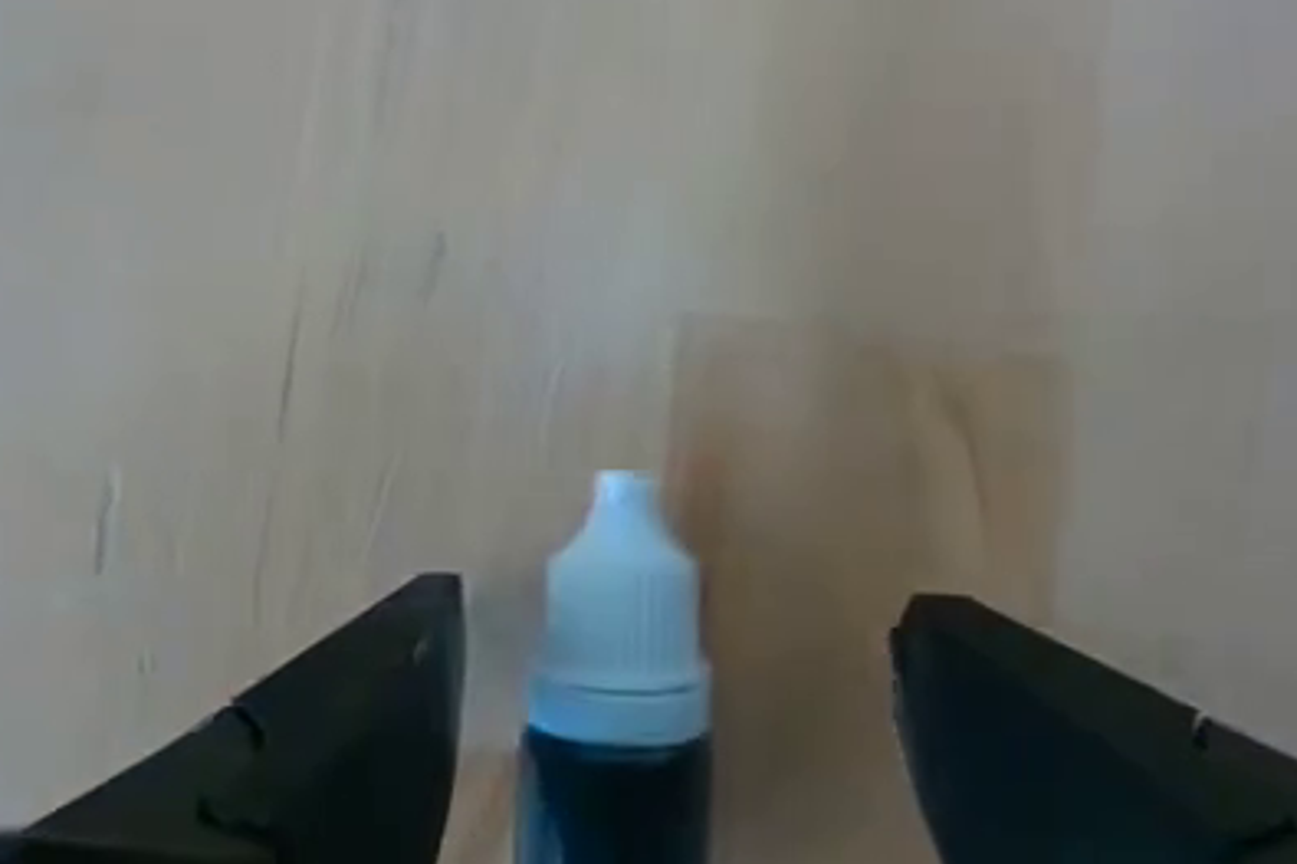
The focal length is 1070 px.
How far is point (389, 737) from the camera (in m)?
0.077
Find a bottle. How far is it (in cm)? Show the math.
Location: (615, 786)
Edges: (523, 733), (707, 738)
Apparent size = √((707 - 523)² + (738 - 733)²) = 184 px
True size ≈ 1.8 cm
Distance = focal length × true size / apparent size = 1070 × 1.8 / 184 = 10.5 cm
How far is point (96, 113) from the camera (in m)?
0.119
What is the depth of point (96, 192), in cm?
11.9
